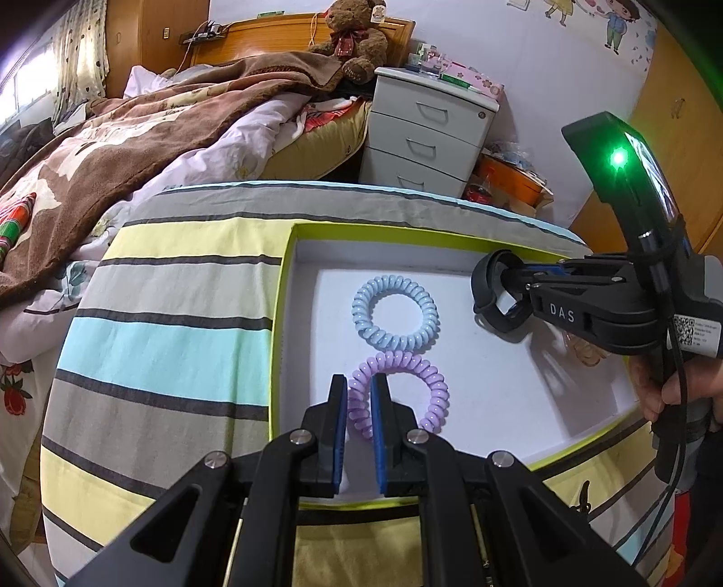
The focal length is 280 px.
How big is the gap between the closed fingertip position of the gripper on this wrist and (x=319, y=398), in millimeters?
21

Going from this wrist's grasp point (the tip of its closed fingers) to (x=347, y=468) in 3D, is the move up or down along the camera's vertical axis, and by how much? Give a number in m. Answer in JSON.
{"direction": "down", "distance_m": 0.039}

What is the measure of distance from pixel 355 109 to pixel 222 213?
0.813m

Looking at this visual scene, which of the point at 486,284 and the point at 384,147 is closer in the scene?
the point at 486,284

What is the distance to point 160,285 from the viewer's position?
6.23 inches

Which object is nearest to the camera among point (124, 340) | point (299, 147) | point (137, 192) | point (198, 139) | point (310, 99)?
point (124, 340)

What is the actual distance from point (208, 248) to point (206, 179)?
0.896 feet

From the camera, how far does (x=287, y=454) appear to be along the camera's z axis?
2.61 inches

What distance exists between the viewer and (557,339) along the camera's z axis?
18.3 cm

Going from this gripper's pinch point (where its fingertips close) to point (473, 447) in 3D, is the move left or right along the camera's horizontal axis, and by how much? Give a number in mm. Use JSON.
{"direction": "right", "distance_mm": 63}

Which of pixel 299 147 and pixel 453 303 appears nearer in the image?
pixel 453 303

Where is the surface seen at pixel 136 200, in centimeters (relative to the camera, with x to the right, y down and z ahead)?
(-33.1, -16.5, 29.4)

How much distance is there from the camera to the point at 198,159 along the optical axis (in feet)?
1.178

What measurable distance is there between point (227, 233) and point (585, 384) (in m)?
0.310

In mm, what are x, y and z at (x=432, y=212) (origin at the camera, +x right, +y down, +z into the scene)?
(72, -94, 249)

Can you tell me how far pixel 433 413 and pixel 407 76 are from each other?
0.922 meters

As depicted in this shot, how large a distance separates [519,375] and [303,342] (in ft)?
0.458

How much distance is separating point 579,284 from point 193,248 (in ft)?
0.834

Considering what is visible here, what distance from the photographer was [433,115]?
27.18 inches

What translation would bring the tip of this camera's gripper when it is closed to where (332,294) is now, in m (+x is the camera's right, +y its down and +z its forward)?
(-0.015, -0.045, 0.042)

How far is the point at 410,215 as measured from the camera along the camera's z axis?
240 mm

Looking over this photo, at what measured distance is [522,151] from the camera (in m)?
0.922

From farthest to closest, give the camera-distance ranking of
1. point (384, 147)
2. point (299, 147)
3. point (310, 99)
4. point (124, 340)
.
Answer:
1. point (384, 147)
2. point (310, 99)
3. point (299, 147)
4. point (124, 340)

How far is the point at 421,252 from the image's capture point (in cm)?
18.7

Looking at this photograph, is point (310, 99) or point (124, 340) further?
point (310, 99)

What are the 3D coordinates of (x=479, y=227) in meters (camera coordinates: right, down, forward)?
(0.123, -0.084, 0.253)

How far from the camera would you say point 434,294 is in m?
0.185
